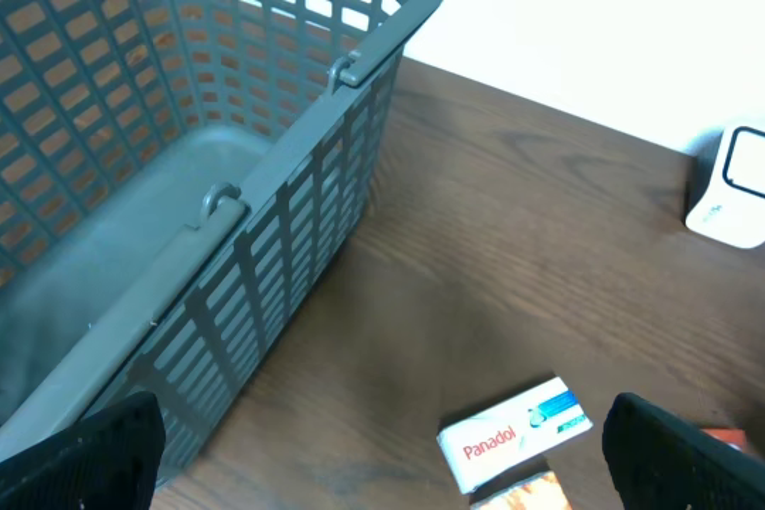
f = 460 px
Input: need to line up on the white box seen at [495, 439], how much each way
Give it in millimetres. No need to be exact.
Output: 95mm right, then 238mm down
